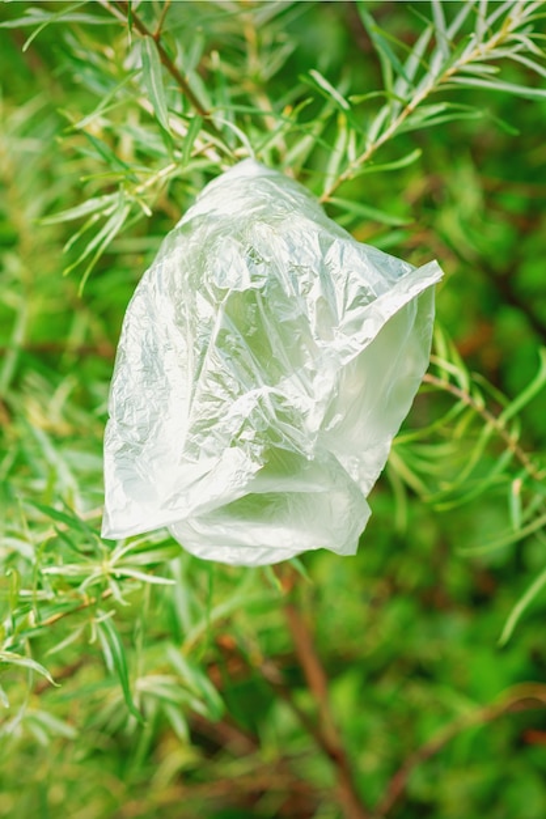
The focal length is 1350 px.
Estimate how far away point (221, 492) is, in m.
0.664
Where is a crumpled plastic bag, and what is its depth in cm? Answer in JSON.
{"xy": [263, 376], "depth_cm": 69.1}
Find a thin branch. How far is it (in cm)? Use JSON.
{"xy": [417, 102], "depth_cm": 79.7}
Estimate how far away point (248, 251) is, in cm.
69.7
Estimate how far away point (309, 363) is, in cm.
68.5
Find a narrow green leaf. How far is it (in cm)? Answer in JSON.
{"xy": [117, 661], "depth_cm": 75.7}
